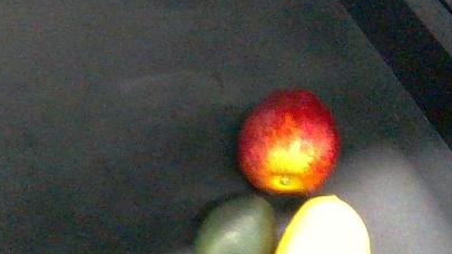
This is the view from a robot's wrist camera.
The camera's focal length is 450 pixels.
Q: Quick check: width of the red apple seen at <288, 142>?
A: Maybe 7.4 cm.
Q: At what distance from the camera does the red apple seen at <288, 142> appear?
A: Roughly 31.9 cm.
